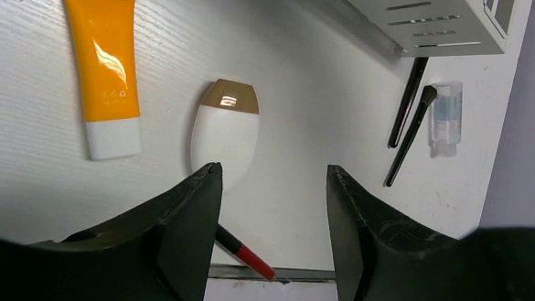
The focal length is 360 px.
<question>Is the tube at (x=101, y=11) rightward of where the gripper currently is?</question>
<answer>no</answer>
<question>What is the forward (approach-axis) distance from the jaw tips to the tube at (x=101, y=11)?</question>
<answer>5.1 in</answer>
